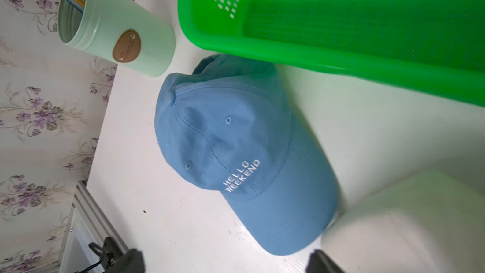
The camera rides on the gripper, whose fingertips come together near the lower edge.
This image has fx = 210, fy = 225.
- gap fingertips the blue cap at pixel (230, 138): 5.2 inches
